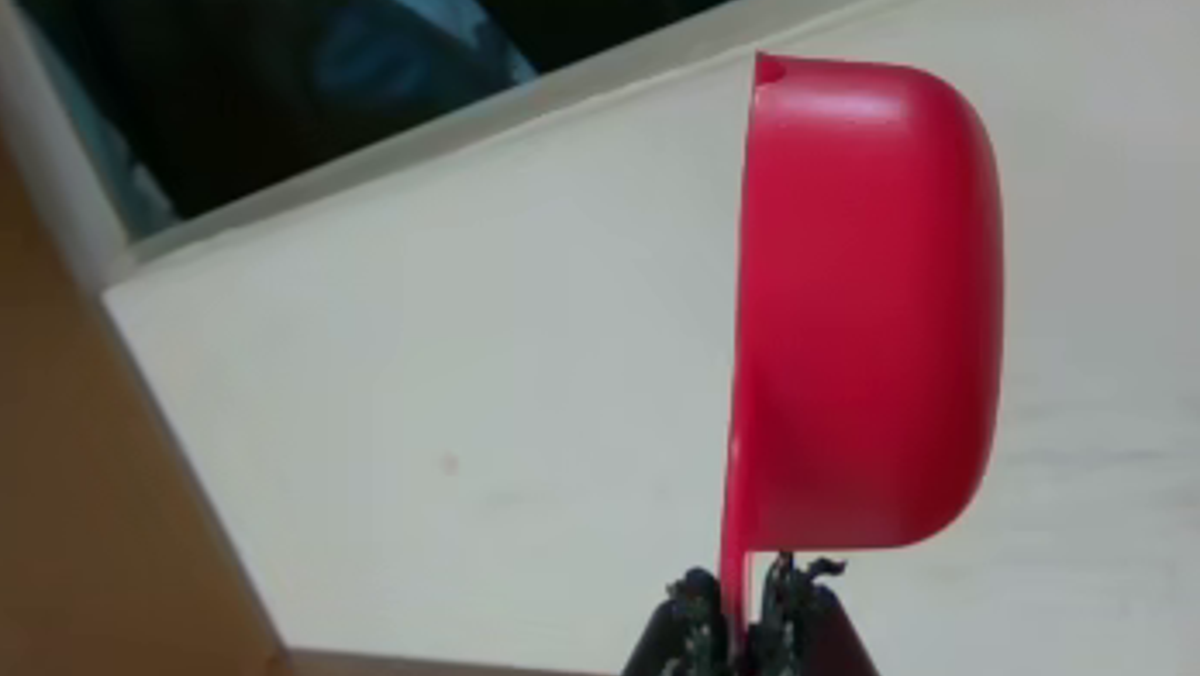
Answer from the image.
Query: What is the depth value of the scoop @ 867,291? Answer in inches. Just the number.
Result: 3.7
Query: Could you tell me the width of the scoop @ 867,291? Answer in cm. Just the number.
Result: 2.3
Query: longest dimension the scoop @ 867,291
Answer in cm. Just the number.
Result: 4.4
